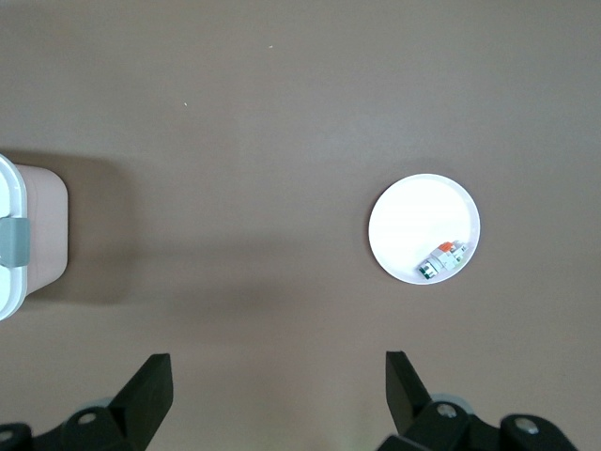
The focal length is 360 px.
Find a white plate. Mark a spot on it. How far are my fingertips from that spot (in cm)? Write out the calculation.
Where the fingertips would meet: at (278, 359), depth: about 16.4 cm
White plate: at (426, 210), depth: about 60.8 cm
Forward = object depth - fingertip depth = 60.8 - 16.4 = 44.4 cm
Right of the fingertips: about 21.8 cm
Down from the fingertips: about -8.6 cm
Distance = sqrt(forward^2 + right^2 + down^2) = sqrt(44.4^2 + 21.8^2 + (-8.6)^2) = 50.2 cm
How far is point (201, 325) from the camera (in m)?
0.640
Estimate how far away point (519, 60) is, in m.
0.582
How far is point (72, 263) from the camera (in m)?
0.629
